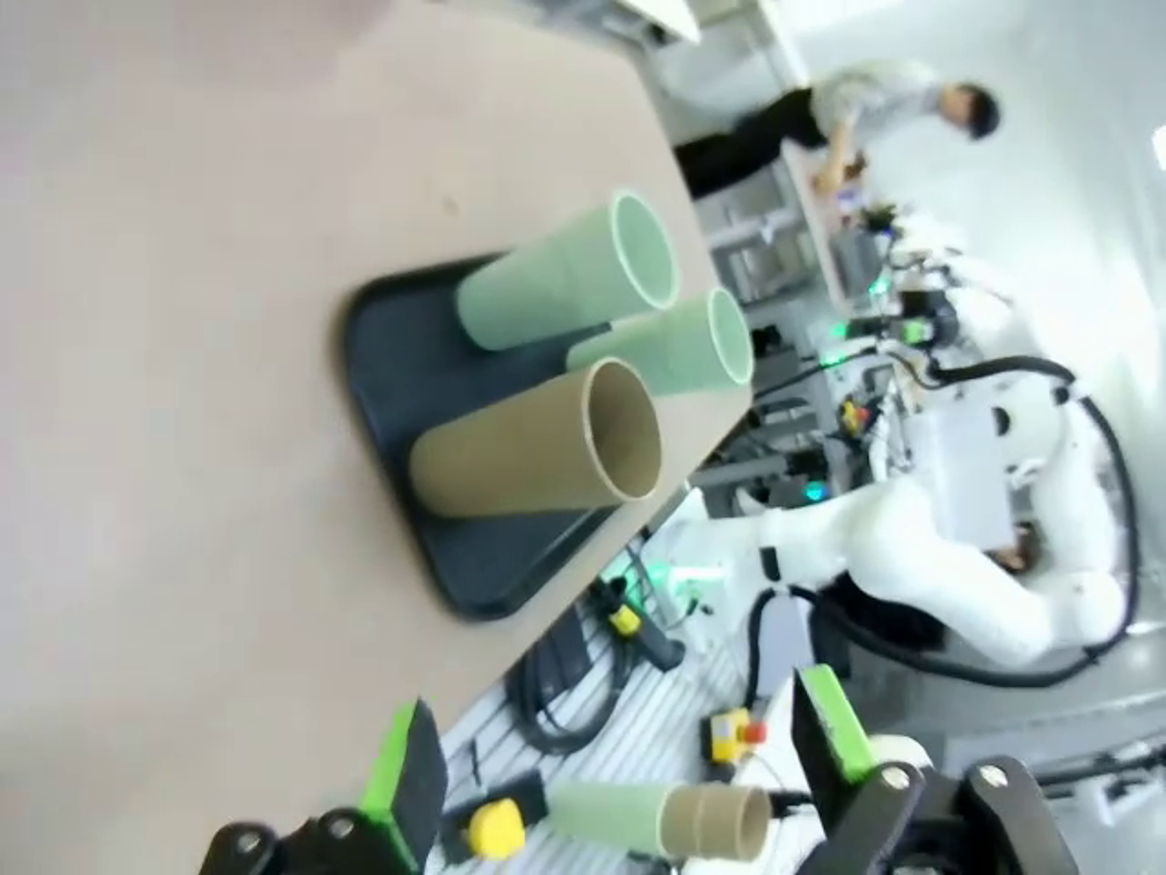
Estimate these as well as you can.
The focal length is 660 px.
Input: Of the tan cup located at [569, 445] and the tray, which lies nearer to the camera?
a. the tan cup
b. the tray
Output: a
Input: Measure the width of the tan cup located at [569, 445] from the image.
a. 7cm
b. 1cm
c. 4cm
d. 2cm
Output: a
Input: From end to end, how long is the tan cup located at [569, 445]?
a. 16cm
b. 10cm
c. 28cm
d. 47cm
Output: a
Input: Could you work out the distance between the tray located at [419, 374] and the tan cup located at [569, 445]?
a. 17cm
b. 29cm
Output: a
